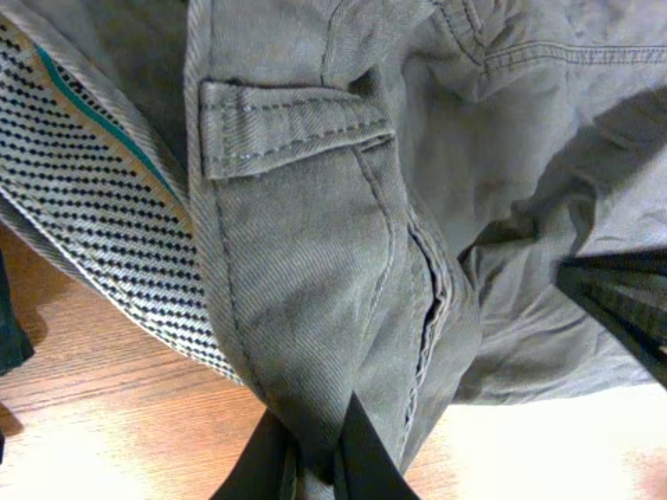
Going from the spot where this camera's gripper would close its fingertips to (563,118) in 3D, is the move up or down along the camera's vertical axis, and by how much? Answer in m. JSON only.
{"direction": "up", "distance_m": 0.114}

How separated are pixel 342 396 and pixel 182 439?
10.87 inches

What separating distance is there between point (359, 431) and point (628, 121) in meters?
0.312

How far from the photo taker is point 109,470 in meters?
0.313

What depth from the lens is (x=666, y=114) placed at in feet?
0.963

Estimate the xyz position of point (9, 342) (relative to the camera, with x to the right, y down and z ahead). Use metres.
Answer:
(-0.178, 0.051, 0.240)

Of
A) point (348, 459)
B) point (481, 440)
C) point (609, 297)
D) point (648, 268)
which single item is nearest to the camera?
point (348, 459)

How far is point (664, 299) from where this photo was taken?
0.655 feet

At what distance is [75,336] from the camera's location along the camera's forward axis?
287mm

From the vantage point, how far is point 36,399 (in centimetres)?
29.3

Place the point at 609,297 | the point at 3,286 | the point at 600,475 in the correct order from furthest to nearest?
the point at 600,475, the point at 3,286, the point at 609,297

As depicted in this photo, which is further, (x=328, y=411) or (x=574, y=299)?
(x=574, y=299)

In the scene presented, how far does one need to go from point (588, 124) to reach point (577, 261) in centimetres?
11.4

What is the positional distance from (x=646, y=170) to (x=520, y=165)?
0.082 metres

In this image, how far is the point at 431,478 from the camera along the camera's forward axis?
36.0 cm

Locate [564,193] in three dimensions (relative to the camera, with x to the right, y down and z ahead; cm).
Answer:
(14.7, -3.6, 29.0)

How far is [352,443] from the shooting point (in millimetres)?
69

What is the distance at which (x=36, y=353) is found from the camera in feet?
0.937

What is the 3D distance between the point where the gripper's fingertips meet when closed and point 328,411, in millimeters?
16

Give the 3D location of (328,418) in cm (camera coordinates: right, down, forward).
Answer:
(-0.1, 3.0, 8.0)

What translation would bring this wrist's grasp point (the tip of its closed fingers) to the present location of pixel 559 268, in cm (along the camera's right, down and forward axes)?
(12.2, -2.4, 14.5)

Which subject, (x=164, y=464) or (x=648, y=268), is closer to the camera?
(x=648, y=268)

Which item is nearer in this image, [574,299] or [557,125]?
[574,299]

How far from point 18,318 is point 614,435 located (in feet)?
1.507

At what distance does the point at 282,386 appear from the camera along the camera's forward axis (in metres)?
0.086

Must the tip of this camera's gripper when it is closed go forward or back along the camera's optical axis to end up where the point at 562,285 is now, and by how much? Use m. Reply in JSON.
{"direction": "forward", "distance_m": 0.146}

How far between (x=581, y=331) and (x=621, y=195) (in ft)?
0.304
